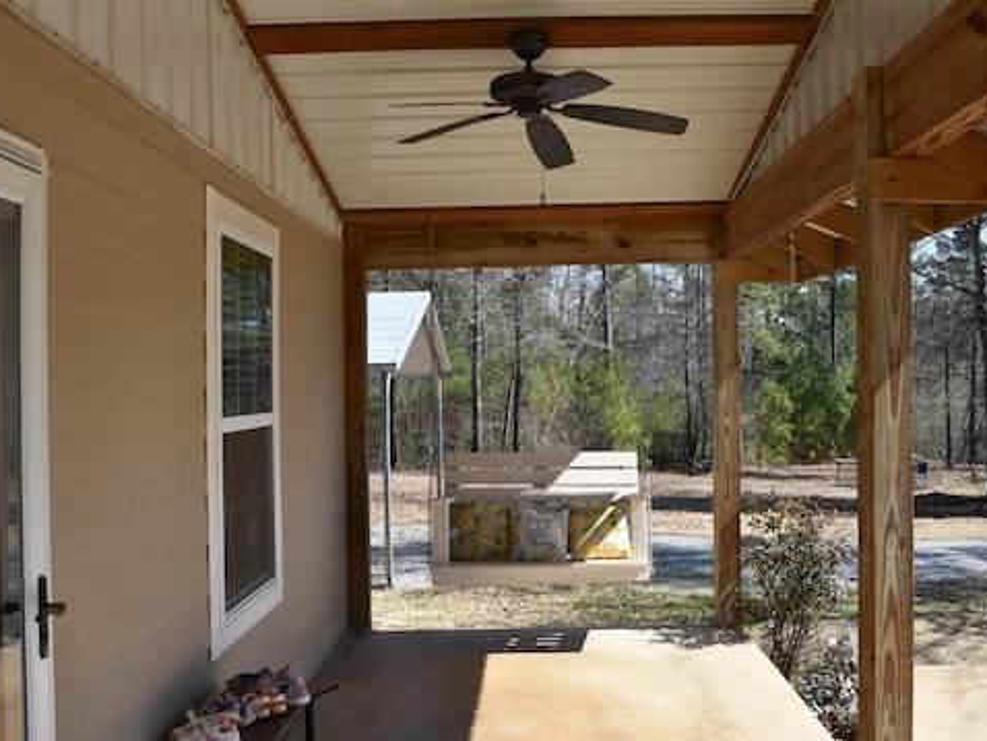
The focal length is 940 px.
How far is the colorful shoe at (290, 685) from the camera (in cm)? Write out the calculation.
Edges: (284, 666), (303, 705)
Actual span across the view ≈ 14.2 cm
Span in the image = √((303 − 284)² + (705 − 666)²) = 43 px
Depth = focal length × actual span ÷ span in the image = 940 × 14.2 ÷ 43 = 310.4 cm
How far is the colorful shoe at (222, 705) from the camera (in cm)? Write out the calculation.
Edges: (204, 707), (243, 707)
Actual span across the view ≈ 11.8 cm
Span in the image = 243 − 204 = 39 px
Depth = focal length × actual span ÷ span in the image = 940 × 11.8 ÷ 39 = 284.4 cm
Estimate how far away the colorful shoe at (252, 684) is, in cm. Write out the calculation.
Edges: (223, 690), (275, 678)
Actual span across the view ≈ 16.9 cm
Span in the image = √((275 − 223)² + (690 − 678)²) = 53 px
Depth = focal length × actual span ÷ span in the image = 940 × 16.9 ÷ 53 = 299.7 cm
